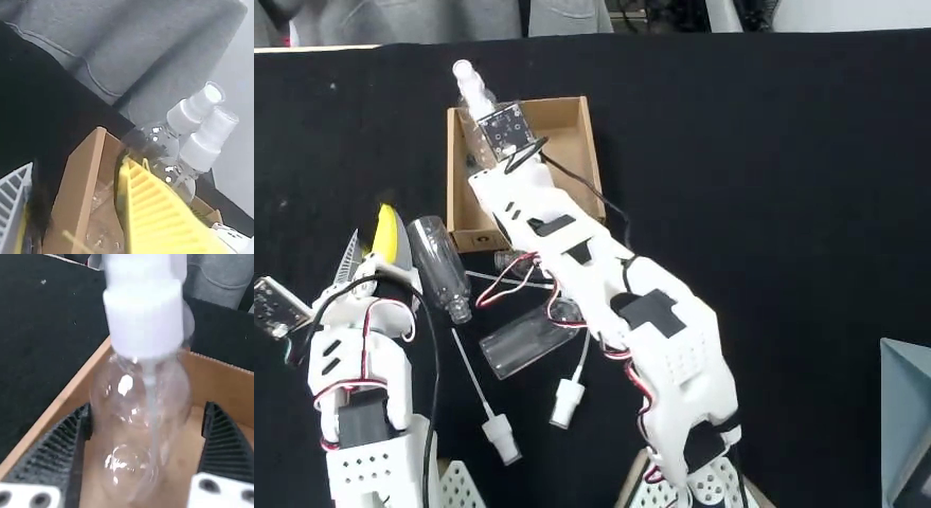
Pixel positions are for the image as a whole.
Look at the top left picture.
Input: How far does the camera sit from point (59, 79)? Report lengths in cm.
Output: About 42.2 cm
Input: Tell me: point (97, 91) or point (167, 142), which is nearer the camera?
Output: Point (167, 142)
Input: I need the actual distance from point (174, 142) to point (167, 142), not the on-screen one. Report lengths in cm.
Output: About 0.4 cm
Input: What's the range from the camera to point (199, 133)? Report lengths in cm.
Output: About 24.2 cm
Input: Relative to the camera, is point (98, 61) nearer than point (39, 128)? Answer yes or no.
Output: No
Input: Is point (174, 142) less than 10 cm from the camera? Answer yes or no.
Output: No
